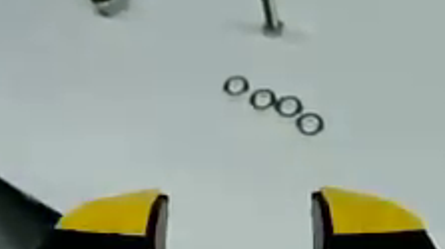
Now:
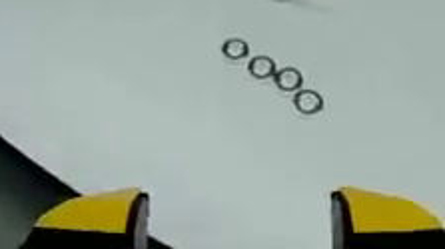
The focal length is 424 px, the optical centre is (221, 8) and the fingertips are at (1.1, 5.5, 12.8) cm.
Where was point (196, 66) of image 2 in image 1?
[200, 106]
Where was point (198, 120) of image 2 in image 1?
[207, 154]
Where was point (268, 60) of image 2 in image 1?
[268, 92]
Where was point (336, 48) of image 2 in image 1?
[330, 71]
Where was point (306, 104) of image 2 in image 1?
[308, 127]
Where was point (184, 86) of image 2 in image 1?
[191, 125]
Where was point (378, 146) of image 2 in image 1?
[379, 155]
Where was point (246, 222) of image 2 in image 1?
[262, 242]
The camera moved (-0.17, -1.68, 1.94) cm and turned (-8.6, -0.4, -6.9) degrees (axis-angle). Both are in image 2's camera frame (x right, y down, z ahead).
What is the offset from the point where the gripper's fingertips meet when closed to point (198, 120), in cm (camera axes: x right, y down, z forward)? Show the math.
In image 1: (207, 154)
Lens distortion: too large to triangulate
Depth by eye ≈ 26.3 cm
Right of the camera ≈ -1.5 cm
Down from the camera ≈ 7.2 cm
From the fingertips = (right, down, depth) - fingertips = (-1.5, 7.2, 26.3) - (1.1, 5.5, 12.8) = (-2.6, 1.7, 13.5) cm
Would closing now pinch that exact spot? no
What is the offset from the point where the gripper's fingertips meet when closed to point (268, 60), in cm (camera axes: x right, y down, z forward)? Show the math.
In image 1: (268, 92)
Lens distortion: small
Without the rotation = (268, 92) rotated by (8.6, 0.4, 6.9) degrees = (264, 33)
Parallax in y = 33 - 60 = -27 px
Pixels from centre = 33 - 8 = 25 px
Depth = (focal length * move down - pixels from centre * move ahead) / parallax = (424 * (-1.68) - 25 * 1.94) / (-27) = (-712.32 - 48.5) / (-27) = -760.82 / (-27) = 28.2 cm
Right of the camera = (x - centre x) * depth / focal length = (268 - 221) * 28.2 / 424 = 3.1 cm
Down from the camera = (y - centre y) * depth / focal length = (60 - 8) * 28.2 / 424 = 3.5 cm
From the fingertips = (right, down, depth) - fingertips = (3.1, 3.5, 28.2) - (1.1, 5.5, 12.8) = (2.0, -2.0, 15.4) cm
Would closing now pinch that exact spot? no
